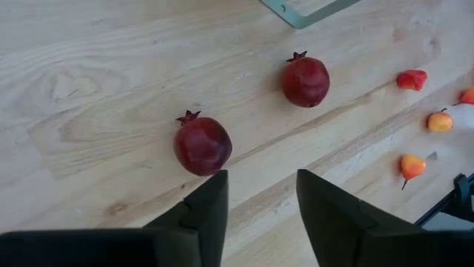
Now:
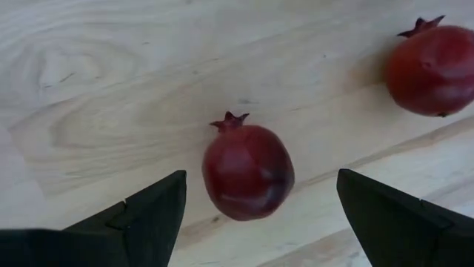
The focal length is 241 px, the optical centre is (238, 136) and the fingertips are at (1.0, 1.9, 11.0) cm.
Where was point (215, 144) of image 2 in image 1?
[181, 130]
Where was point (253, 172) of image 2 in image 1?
[208, 143]
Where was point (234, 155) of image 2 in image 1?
[195, 134]
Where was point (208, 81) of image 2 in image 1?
[171, 92]
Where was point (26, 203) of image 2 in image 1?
[38, 187]
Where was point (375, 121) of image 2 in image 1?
[280, 113]
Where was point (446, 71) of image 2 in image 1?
[308, 81]
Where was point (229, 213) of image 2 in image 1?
[194, 171]
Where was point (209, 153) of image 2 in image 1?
[178, 135]
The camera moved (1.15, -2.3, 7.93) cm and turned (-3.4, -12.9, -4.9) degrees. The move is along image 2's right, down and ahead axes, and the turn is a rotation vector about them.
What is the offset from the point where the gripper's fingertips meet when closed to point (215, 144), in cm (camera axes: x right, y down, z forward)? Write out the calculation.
In image 1: (181, 130)
Lens distortion: small
Corrected for the turn = (181, 130) rotated by (3.4, 12.9, 4.9) degrees = (237, 114)
Disparity in y = 114 - 144 = -30 px
Pixels from centre = 114 - 136 = -22 px
Depth = (focal length × move down - pixels from centre × move ahead) / disparity = (241 × (-2.3) - (-22) × 7.93) / (-30) = (-554.3 - (-174.46)) / (-30) = -379.84 / (-30) = 12.7 cm
Right of the camera = (x - centre x) × depth / focal length = (215 - 238) × 12.7 / 241 = -1.2 cm
Down from the camera = (y - centre y) × depth / focal length = (144 - 136) × 12.7 / 241 = 0.4 cm
From the fingertips = (right, down, depth) - fingertips = (-1.2, 0.4, 12.7) - (1.0, 1.9, 11.0) = (-2.2, -1.5, 1.7) cm
Is that point where the fingertips would close? no
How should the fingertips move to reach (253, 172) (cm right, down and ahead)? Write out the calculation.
In image 1: (208, 143)
Lens distortion: small
Corrected for the turn = (208, 143) rotated by (3.4, 12.9, 4.9) degrees = (263, 128)
Disparity in y = 128 - 172 = -44 px
Pixels from centre = 128 - 136 = -8 px
Depth = (focal length × move down - pixels from centre × move ahead) / disparity = (241 × (-2.3) - (-8) × 7.93) / (-44) = (-554.3 - (-63.44)) / (-44) = -490.86 / (-44) = 11.2 cm
Right of the camera = (x - centre x) × depth / focal length = (253 - 238) × 11.2 / 241 = 0.7 cm
Down from the camera = (y - centre y) × depth / focal length = (172 - 136) × 11.2 / 241 = 1.7 cm
From the fingertips = (right, down, depth) - fingertips = (0.7, 1.7, 11.2) - (1.0, 1.9, 11.0) = (-0.3, -0.2, 0.2) cm
Is that point where the fingertips would close? yes
